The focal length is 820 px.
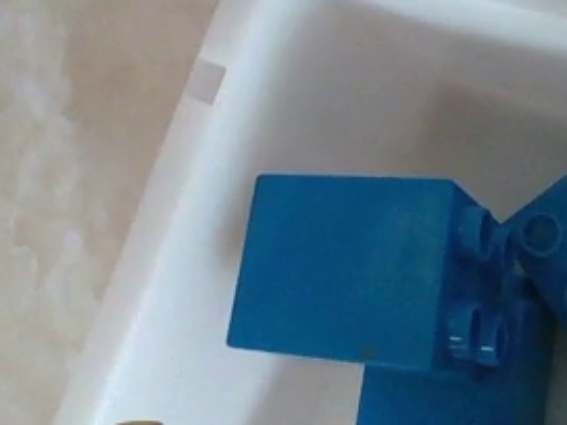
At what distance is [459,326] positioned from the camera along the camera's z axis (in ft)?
0.415

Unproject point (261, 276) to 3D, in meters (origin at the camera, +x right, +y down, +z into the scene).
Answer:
(-0.003, 0.010, 0.140)

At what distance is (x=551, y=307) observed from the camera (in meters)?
0.162

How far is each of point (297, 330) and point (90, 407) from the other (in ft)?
0.130

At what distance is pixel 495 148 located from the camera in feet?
0.633

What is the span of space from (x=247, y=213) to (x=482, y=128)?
0.070 meters

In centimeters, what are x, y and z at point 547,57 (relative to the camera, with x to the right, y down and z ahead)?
(4.4, -2.6, 13.0)

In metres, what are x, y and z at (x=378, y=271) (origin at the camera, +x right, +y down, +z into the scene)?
(0.015, 0.009, 0.129)

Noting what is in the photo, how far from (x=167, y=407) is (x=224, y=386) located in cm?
1.6

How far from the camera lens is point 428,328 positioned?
12.3 centimetres

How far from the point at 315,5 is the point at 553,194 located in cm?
6.0

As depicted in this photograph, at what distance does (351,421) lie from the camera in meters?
0.205

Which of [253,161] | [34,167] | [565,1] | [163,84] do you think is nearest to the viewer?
[565,1]

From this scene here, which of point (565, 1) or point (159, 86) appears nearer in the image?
point (565, 1)

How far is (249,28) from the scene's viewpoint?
0.141 meters

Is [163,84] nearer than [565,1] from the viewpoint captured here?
No

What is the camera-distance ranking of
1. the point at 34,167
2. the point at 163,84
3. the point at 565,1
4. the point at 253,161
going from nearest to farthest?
the point at 565,1 → the point at 253,161 → the point at 163,84 → the point at 34,167

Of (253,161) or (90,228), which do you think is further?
(90,228)

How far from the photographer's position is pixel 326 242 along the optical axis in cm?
13.4

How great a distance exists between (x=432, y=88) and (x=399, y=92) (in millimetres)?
15

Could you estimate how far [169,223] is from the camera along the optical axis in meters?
0.145

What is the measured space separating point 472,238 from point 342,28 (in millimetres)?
51

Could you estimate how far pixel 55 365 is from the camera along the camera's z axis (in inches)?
10.17
